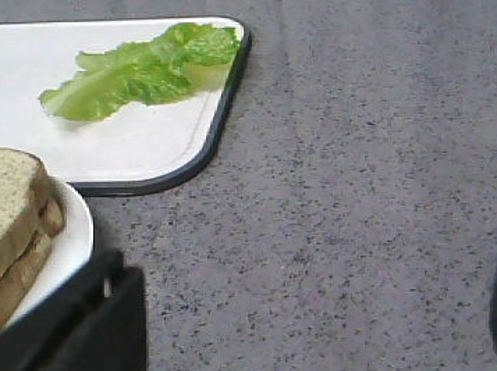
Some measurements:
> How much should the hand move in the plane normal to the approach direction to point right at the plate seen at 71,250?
12.7cm to the left and 13.0cm down.
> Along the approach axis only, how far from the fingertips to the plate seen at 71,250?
21.8cm.
